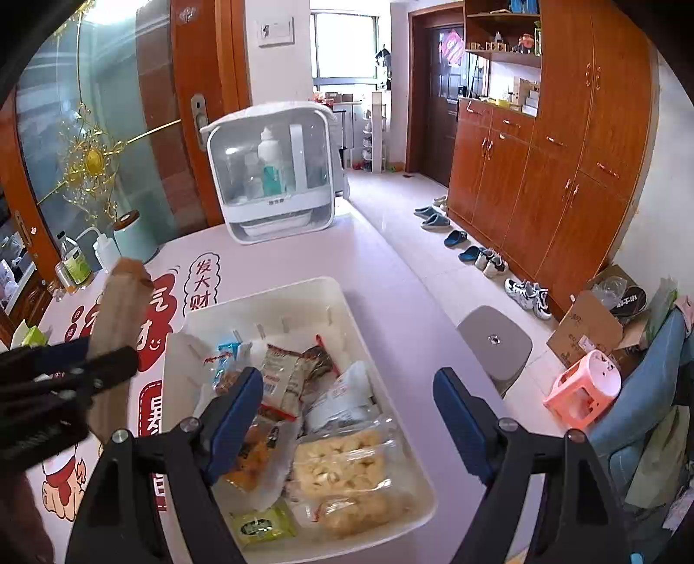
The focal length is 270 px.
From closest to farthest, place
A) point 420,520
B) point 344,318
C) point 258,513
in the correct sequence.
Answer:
point 420,520
point 258,513
point 344,318

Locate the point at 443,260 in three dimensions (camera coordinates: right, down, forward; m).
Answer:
(0.638, -0.256, 1.684)

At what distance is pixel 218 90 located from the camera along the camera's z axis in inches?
16.87

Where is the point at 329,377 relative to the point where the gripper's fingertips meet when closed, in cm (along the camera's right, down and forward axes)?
(-2.4, 6.6, 20.5)

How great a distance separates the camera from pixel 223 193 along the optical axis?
47.3 centimetres

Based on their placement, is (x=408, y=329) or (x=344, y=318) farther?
(x=408, y=329)

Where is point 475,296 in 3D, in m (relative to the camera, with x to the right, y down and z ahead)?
(0.755, -0.016, 1.446)

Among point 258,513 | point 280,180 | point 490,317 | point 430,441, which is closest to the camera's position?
point 258,513

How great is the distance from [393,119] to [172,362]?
328.6 centimetres

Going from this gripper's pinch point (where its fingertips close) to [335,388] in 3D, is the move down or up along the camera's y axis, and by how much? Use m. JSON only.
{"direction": "down", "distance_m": 0.058}

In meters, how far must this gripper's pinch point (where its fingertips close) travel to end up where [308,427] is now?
0.163

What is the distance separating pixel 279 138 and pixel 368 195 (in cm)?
210.2

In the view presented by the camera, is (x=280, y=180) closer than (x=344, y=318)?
No

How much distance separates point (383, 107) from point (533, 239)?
227.5 cm

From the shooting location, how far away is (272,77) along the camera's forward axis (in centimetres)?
45.3

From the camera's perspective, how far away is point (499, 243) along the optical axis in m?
1.622

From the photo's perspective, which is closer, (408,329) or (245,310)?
(245,310)

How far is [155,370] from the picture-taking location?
343mm

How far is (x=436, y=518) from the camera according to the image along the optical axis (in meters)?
0.207

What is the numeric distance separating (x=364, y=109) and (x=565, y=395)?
3.257 m

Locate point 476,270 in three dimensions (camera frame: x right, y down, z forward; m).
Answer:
(0.852, -0.190, 1.611)

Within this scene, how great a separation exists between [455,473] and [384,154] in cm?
329.3

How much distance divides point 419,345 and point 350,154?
317.8 centimetres

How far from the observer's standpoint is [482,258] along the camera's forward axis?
158.5 centimetres

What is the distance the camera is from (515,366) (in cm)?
66.6

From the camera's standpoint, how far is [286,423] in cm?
23.9

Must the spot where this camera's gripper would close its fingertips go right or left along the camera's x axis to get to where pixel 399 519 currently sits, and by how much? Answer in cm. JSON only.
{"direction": "right", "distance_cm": 5.1}
